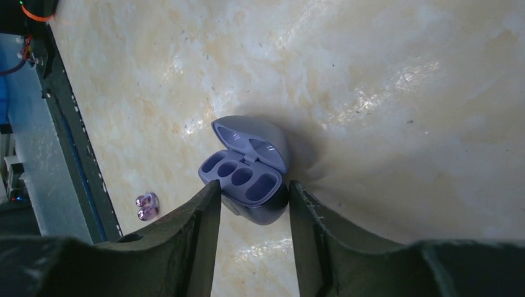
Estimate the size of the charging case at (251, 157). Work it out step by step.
True size: about 5.4 cm
Opposite edges: (235, 213), (262, 120)
Size in the image = sqrt((262 - 235)^2 + (213 - 120)^2) = 97 px
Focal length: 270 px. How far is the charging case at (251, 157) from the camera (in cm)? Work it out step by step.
Depth = focal length * true size / size in the image = 270 * 5.4 / 97 = 15.0 cm
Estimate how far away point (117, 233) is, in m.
0.365
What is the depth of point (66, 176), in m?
0.470
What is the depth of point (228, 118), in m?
0.158
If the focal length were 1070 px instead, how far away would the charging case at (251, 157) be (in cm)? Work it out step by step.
Depth = focal length * true size / size in the image = 1070 * 5.4 / 97 = 59.6 cm
